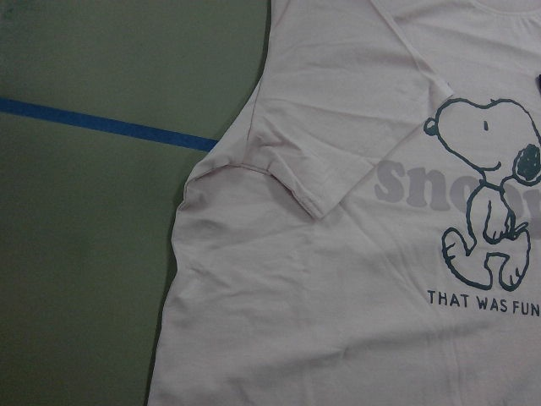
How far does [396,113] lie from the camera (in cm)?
32.9

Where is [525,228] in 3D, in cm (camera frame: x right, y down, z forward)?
(21.8, 2.0, 33.6)

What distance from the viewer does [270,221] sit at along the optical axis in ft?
0.962

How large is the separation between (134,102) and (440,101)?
0.253m

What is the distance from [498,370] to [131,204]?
310 millimetres

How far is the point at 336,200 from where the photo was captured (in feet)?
1.003

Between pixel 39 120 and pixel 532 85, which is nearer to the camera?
pixel 39 120

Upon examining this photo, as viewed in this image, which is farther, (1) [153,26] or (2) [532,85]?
(2) [532,85]

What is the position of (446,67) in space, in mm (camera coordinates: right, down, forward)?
(156, -123, 350)

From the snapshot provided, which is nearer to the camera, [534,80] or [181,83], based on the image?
[181,83]

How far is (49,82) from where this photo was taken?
281 millimetres

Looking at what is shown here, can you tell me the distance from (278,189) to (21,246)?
18.0 centimetres

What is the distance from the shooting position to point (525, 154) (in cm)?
35.0

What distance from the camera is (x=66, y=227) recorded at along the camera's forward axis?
0.880ft

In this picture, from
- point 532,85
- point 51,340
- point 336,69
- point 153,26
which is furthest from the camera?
point 532,85

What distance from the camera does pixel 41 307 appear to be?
10.13 inches

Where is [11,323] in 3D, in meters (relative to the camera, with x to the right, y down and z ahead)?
(-0.167, 0.076, 0.252)

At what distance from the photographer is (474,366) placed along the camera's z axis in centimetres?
30.7

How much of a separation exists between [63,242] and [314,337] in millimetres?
187

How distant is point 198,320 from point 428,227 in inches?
7.61

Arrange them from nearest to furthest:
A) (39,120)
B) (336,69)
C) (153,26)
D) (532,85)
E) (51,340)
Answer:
(51,340) → (39,120) → (153,26) → (336,69) → (532,85)

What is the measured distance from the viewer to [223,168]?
0.292 metres

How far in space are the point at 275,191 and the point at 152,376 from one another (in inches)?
6.05
